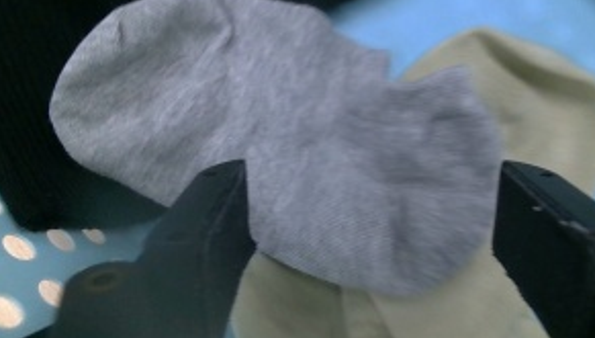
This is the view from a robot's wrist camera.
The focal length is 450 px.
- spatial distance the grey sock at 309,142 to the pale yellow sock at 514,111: 7 cm.
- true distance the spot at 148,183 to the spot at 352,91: 7 cm.
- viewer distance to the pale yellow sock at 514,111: 15 cm.
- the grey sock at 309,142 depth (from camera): 15 cm.
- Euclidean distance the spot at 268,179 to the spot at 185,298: 8 cm.
